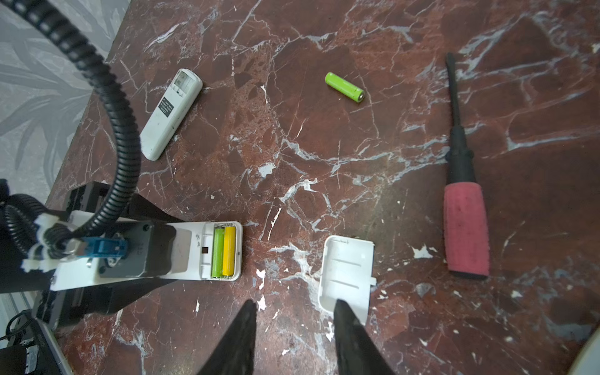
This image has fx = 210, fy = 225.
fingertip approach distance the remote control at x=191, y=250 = 0.10m
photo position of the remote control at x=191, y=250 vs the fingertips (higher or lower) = higher
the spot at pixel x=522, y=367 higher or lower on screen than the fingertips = lower
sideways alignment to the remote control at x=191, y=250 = 0.10m left
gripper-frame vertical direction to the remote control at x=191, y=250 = down
